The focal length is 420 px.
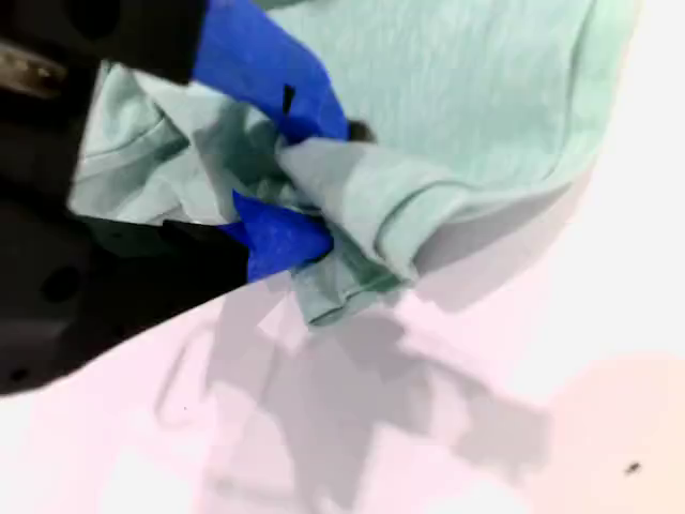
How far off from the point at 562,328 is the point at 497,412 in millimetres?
23

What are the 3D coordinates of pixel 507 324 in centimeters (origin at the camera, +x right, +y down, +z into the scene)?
(3.6, 1.4, 9.3)

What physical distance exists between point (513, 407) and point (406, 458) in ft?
0.10

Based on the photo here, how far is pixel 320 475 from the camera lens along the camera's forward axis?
0.370 feet

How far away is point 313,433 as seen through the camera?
0.12 m

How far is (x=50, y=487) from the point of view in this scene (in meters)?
0.19

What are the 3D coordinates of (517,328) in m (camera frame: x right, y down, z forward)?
(0.038, 0.014, 0.092)

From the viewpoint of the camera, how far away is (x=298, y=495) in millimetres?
116

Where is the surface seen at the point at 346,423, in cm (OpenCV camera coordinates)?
(0.0, 4.2, 11.1)

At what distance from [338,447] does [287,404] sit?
0.02m

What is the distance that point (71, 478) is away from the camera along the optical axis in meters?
0.18

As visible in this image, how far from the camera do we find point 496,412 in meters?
0.09

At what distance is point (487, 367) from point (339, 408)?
41 millimetres

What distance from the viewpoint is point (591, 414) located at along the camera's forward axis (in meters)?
0.08

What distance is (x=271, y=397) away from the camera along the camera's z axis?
0.418 feet

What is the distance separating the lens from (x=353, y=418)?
110mm

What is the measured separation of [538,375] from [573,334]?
11 millimetres
